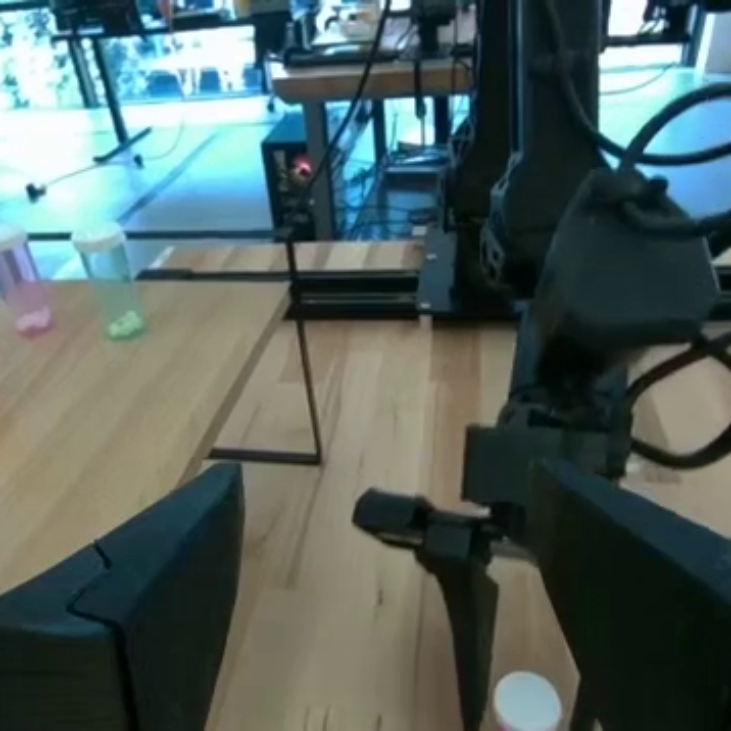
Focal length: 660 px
Relative to the white cap seen at (527, 705), does the pink bottle seen at (1, 241) belong to the foreground or the background of the shot? Answer in JSON. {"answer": "the background"}
If you ran np.flipud on the photo, which side would the white cap seen at (527, 705) appear on, right or left? Answer in JSON. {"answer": "right"}
Reading the picture as a north-up map, is the white cap seen at (527, 705) further north than the pink bottle seen at (1, 241)? Answer in JSON. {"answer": "no"}
If someone denied that the pink bottle seen at (1, 241) is nearer the camera than the white cap seen at (527, 705), would they be right or wrong? Answer in JSON. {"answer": "right"}
Which direction, right or left, must x grow across the image so that the white cap seen at (527, 705) gets a larger x than the pink bottle seen at (1, 241)? Answer in JSON. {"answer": "right"}
